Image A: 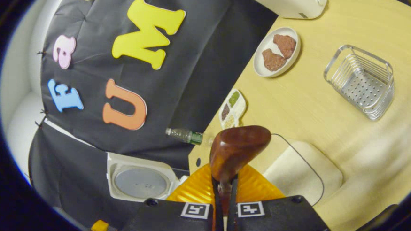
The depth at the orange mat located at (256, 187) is 9.4 cm.
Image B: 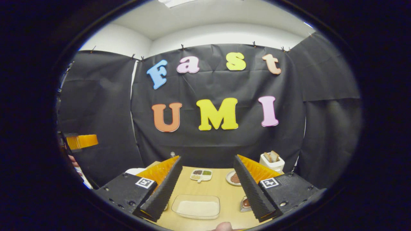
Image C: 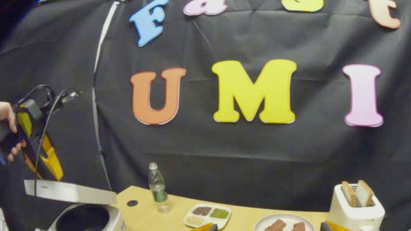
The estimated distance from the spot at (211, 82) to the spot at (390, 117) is 84.6 cm.
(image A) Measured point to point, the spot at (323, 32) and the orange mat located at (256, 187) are 45.7 cm apart.
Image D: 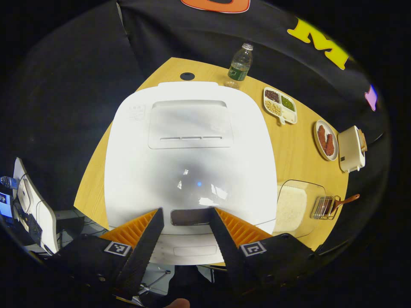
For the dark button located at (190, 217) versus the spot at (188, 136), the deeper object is the spot at (188, 136).
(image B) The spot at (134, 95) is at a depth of 106.0 cm.
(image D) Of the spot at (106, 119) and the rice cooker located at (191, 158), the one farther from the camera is the spot at (106, 119).
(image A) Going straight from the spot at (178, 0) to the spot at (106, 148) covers 127.1 cm.
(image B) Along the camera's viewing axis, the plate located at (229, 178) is 61.5 cm out.
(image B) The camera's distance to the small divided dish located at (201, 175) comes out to 69.5 cm.
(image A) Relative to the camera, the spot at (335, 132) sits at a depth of 21.3 cm.
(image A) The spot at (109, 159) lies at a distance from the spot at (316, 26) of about 76.1 cm.
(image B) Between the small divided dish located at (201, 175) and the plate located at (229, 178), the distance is 21.7 cm.
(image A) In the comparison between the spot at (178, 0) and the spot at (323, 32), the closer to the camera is the spot at (323, 32).
